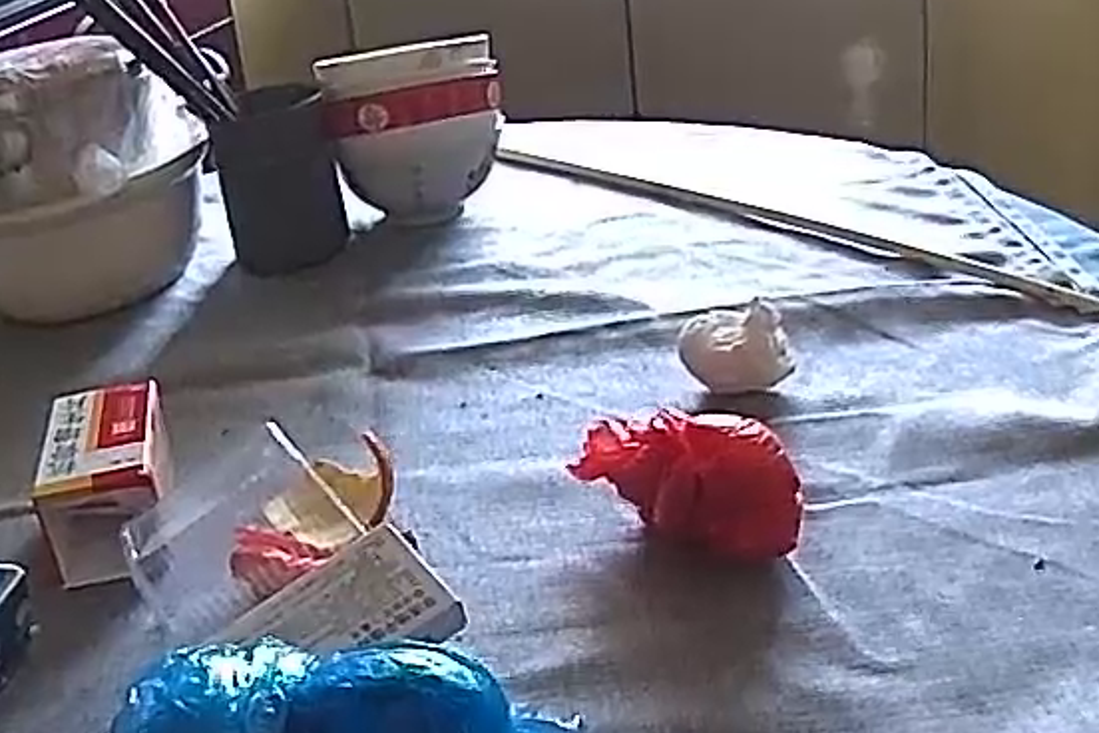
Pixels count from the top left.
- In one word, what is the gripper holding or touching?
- Nothing
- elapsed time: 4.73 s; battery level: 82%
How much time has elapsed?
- 4.73 s
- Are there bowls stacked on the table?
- Yes, there are.
- what is distance between the orange box at (102, 471) and the white crumpled wad at (733, 351)
- 0.276 meters
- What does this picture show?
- A cloth-covered table holds stacked bowls, a dark container with sticks in it, small boxes, a crumpled red bundle, a white wad and some shiny blue plastic.
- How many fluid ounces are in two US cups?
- Two US cups contain 16 US fluid ounces.
